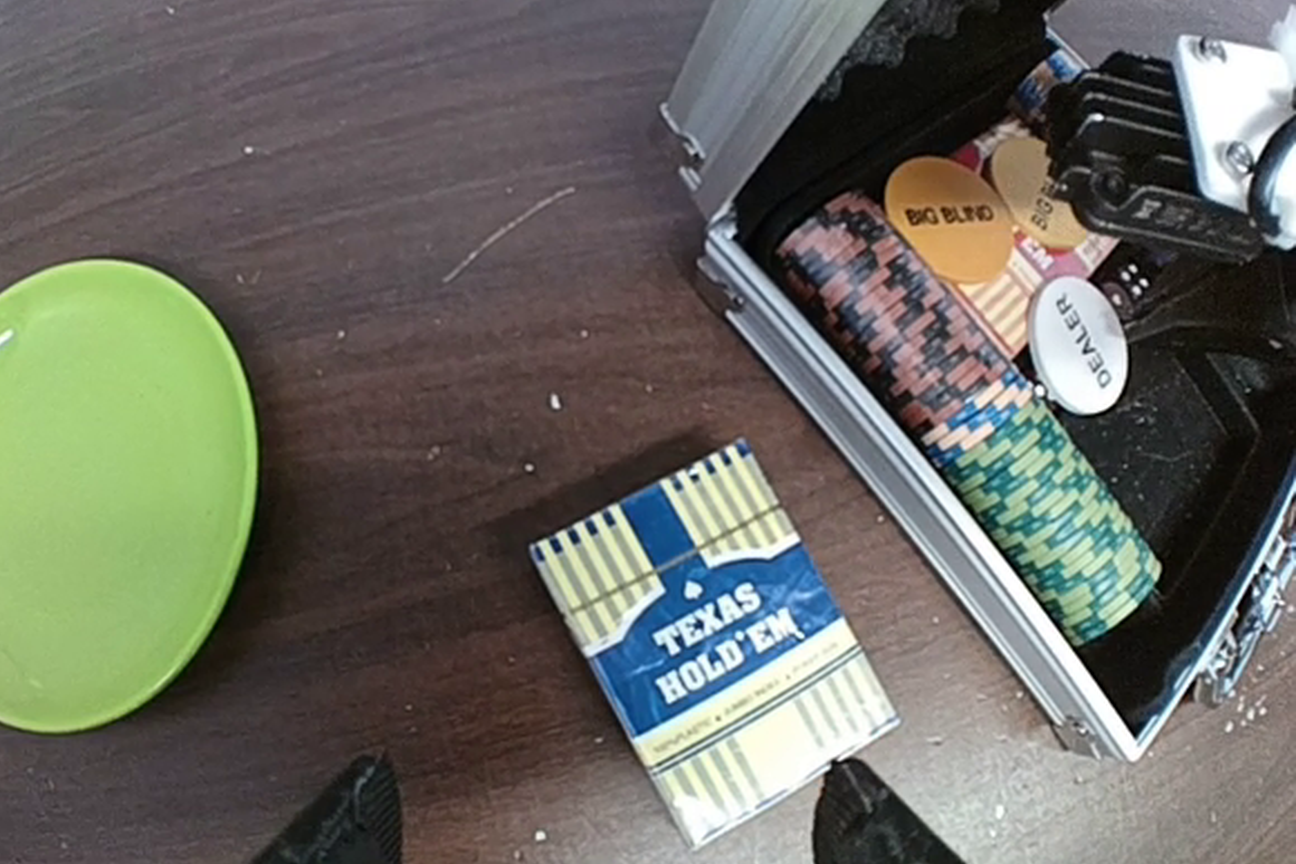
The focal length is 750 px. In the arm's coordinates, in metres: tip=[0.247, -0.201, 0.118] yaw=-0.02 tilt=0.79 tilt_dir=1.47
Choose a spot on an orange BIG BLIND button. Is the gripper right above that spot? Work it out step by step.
Orange BIG BLIND button: at (941, 206)
Where the gripper would land: (575, 744)
Gap right in the picture ≈ 0.115 m
Gap up in the picture ≈ 0.159 m
Picture right, in the arm's axes = (cos(yaw), sin(yaw)) = (cos(-0.02), sin(-0.02)) = (1.000, -0.020)
Picture up, in the arm's axes = (-sin(yaw), cos(yaw)) = (0.020, 1.000)
Move = gap right * picture right + gap up * picture up = 0.115 * (1.000, -0.020) + 0.159 * (0.020, 1.000) = (0.118, 0.157) m
New position = tip + move = (0.247, -0.201) + (0.118, 0.157) = (0.365, -0.044) m
Length of the move = sqrt(0.118^2 + 0.157^2) = 0.196 m
Lined up (within 0.02 m)? 0.196 >= 0.02, so no
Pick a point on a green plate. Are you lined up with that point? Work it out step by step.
Green plate: at (77, 467)
Where the gripper would land: (575, 744)
Gap right in the picture ≈ -0.164 m
Gap up in the picture ≈ 0.072 m
Picture right, in the arm's axes = (cos(yaw), sin(yaw)) = (cos(-0.02), sin(-0.02)) = (1.000, -0.020)
Picture up, in the arm's axes = (-sin(yaw), cos(yaw)) = (0.020, 1.000)
Move = gap right * picture right + gap up * picture up = -0.164 * (1.000, -0.020) + 0.072 * (0.020, 1.000) = (-0.163, 0.075) m
New position = tip + move = (0.247, -0.201) + (-0.163, 0.075) = (0.084, -0.126) m
Length of the move = sqrt((-0.163)^2 + 0.075^2) = 0.179 m
Lined up (within 0.02 m)? 0.179 >= 0.02, so no
